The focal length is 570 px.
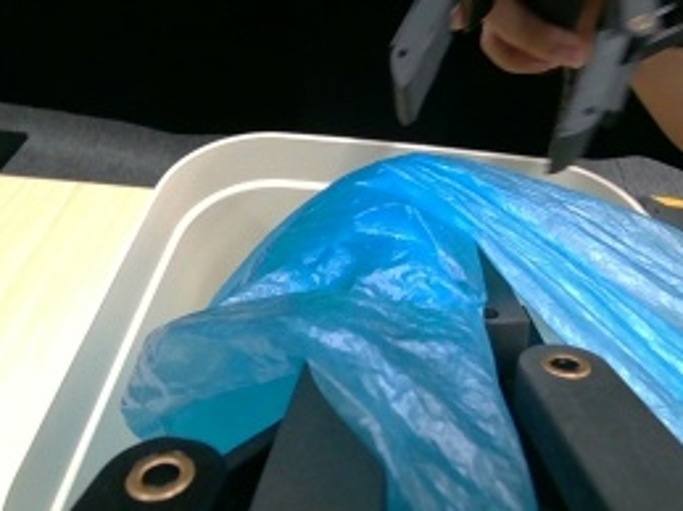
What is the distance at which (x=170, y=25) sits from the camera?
50.73 inches

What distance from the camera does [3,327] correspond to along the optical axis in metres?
0.52

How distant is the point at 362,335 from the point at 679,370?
0.178ft

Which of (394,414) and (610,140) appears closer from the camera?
(394,414)

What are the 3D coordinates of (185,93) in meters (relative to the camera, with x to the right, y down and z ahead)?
(-0.381, -0.400, 1.427)

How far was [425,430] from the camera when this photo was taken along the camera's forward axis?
0.07 meters

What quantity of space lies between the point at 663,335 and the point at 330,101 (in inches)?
50.76

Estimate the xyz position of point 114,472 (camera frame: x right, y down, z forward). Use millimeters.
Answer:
(-24, 23, 62)

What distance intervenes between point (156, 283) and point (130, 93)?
4.671 feet

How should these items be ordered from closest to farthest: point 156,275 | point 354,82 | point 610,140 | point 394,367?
point 394,367, point 156,275, point 354,82, point 610,140

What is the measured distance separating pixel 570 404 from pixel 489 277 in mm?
37

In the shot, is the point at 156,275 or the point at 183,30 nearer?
the point at 156,275

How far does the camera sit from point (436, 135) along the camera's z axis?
1.39m

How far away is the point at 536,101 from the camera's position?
124.8 centimetres

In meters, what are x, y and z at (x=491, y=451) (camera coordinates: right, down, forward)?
(0.018, 0.023, 0.067)

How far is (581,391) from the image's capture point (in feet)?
0.22

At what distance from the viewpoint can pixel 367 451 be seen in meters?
0.06

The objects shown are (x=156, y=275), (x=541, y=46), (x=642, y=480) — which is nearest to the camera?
(x=642, y=480)

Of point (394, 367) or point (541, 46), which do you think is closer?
point (394, 367)

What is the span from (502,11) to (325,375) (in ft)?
0.69

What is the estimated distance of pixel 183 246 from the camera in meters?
0.21

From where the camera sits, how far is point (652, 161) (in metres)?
1.59

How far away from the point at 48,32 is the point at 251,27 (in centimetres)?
52.5
